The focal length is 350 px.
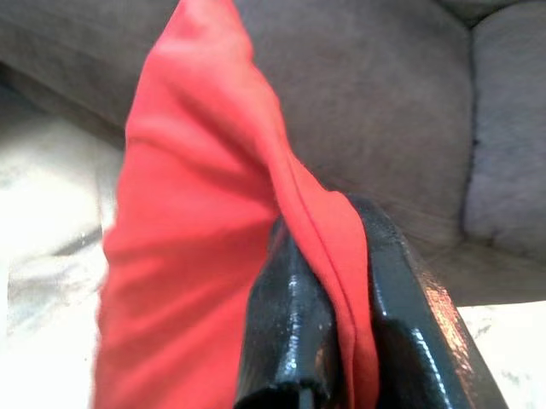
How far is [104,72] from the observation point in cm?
43.7

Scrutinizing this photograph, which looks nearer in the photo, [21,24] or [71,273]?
[21,24]

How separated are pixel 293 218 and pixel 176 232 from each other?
0.206 ft

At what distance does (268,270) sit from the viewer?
0.06 meters

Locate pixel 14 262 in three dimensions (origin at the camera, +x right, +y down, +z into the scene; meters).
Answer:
(-0.471, 0.113, 0.627)

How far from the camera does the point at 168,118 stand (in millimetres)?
128

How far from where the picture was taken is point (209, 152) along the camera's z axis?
0.11 m

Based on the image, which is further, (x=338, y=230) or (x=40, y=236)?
(x=40, y=236)

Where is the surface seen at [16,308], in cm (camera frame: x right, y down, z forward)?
(-44.5, 18.9, 59.9)

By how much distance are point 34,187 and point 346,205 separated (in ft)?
2.69

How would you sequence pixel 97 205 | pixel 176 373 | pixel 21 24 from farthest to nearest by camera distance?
pixel 97 205
pixel 21 24
pixel 176 373

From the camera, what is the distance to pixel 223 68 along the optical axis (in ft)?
0.38

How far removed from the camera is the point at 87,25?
1.376ft

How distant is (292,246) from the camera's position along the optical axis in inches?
2.43

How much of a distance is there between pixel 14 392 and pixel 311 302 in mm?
719

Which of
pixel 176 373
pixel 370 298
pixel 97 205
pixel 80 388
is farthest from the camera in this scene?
pixel 97 205

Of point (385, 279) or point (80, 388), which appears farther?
point (80, 388)

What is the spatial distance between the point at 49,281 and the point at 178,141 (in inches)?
26.15

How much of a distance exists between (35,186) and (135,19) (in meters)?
0.48

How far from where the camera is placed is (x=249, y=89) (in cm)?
10.7

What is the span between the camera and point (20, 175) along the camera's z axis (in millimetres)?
717

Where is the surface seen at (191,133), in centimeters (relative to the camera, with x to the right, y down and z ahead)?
(-2.9, -2.3, 12.1)

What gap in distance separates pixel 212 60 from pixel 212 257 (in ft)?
0.23
